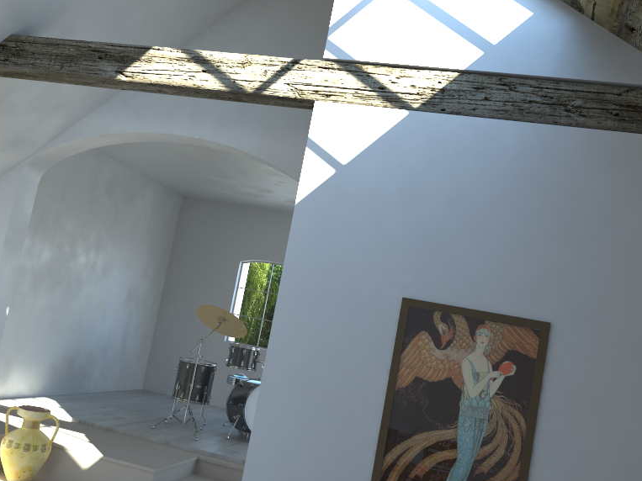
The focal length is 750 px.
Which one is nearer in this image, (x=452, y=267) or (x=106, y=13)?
(x=452, y=267)

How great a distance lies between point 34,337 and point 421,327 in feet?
19.0

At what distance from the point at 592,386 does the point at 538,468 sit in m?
0.47

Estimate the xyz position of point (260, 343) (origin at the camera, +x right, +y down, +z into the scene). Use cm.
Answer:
(-88, 149, 1080)

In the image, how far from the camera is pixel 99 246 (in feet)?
30.4

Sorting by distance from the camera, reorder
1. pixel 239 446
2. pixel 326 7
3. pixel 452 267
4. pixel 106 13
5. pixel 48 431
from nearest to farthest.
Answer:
pixel 452 267, pixel 106 13, pixel 326 7, pixel 48 431, pixel 239 446

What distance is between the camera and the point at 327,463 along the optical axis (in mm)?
3837

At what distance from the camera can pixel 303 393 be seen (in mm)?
3922

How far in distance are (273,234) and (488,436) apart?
294 inches

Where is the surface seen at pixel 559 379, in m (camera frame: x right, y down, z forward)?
(1.15, 0.67, 3.65)

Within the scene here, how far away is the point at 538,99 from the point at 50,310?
639cm

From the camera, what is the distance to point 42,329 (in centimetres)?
836

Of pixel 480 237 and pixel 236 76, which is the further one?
pixel 236 76

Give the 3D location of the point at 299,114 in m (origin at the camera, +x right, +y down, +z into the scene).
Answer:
(-0.16, -0.94, 5.55)

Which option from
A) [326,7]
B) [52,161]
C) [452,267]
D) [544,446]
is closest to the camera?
[544,446]

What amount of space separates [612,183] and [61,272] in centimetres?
658

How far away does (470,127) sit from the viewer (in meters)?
3.95

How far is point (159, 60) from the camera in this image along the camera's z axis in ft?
14.6

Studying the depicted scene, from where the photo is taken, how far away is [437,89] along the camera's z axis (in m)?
4.04

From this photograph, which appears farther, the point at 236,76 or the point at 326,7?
the point at 326,7

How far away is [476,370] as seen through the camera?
12.3 feet

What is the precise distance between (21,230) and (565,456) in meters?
4.60

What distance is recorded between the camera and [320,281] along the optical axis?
3998 mm
